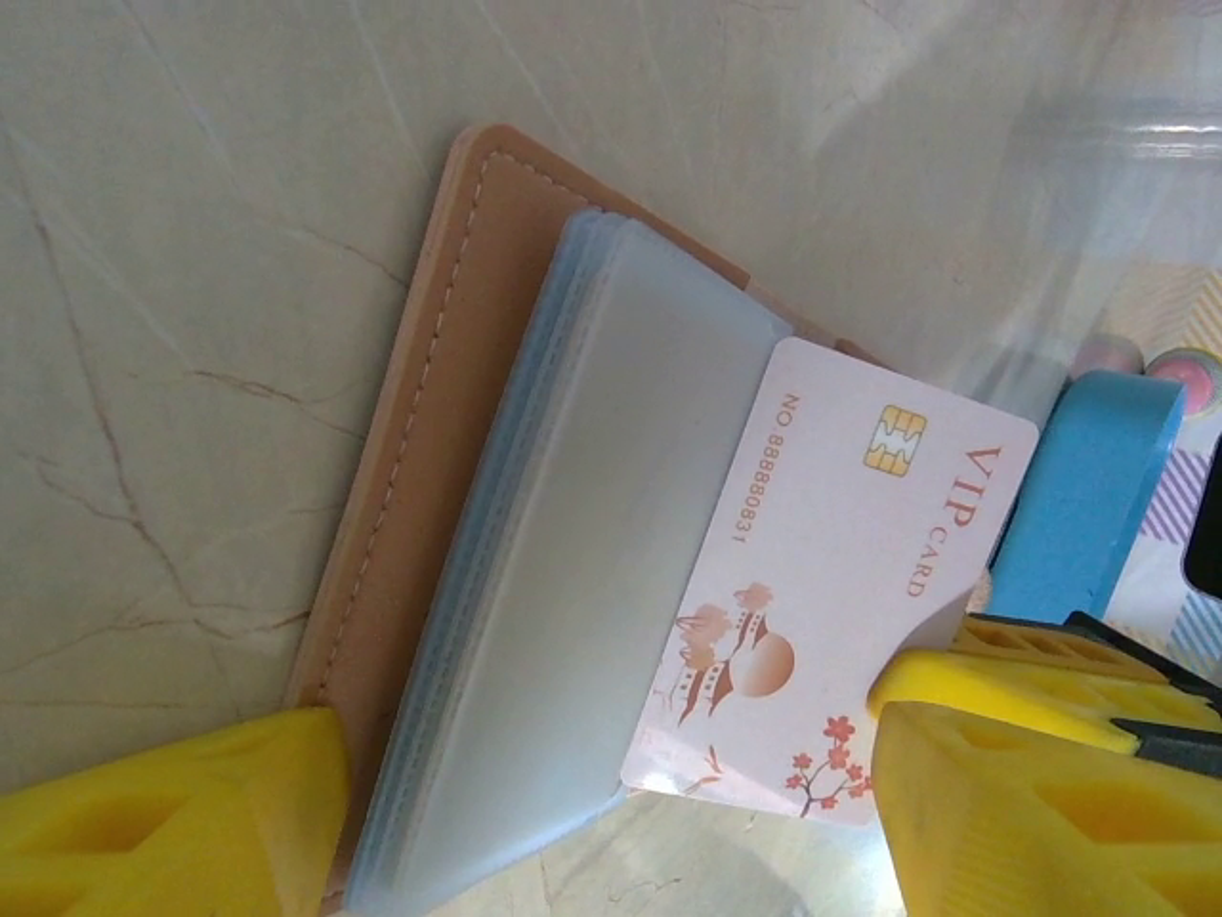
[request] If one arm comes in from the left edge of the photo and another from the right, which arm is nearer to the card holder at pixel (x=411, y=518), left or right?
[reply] Left.
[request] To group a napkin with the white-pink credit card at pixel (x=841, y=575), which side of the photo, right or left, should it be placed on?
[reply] Right.
